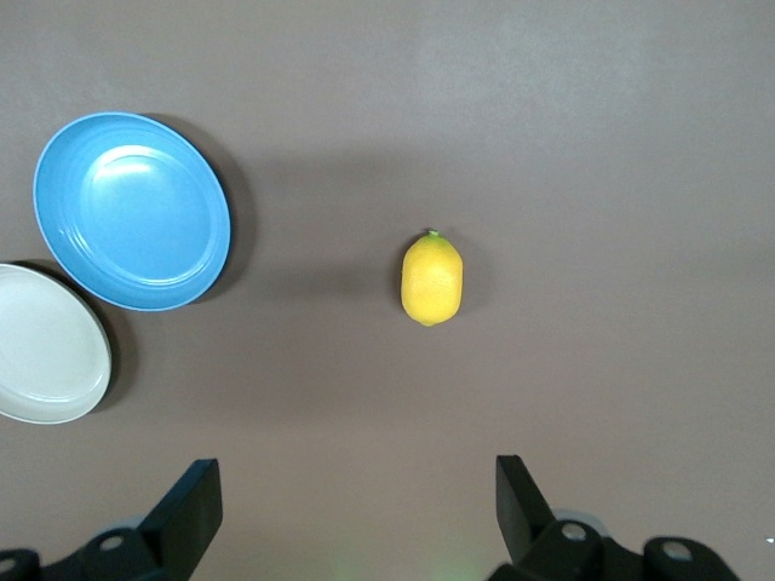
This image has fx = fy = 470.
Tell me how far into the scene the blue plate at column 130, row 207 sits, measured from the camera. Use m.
0.475 metres

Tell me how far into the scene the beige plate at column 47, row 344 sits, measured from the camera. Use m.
0.530 metres

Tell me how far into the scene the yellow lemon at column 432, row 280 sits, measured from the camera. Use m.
0.426 metres

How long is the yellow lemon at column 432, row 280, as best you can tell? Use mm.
92 millimetres

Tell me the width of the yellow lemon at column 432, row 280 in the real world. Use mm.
57 millimetres

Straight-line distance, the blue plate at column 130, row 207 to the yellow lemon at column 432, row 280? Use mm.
317 millimetres

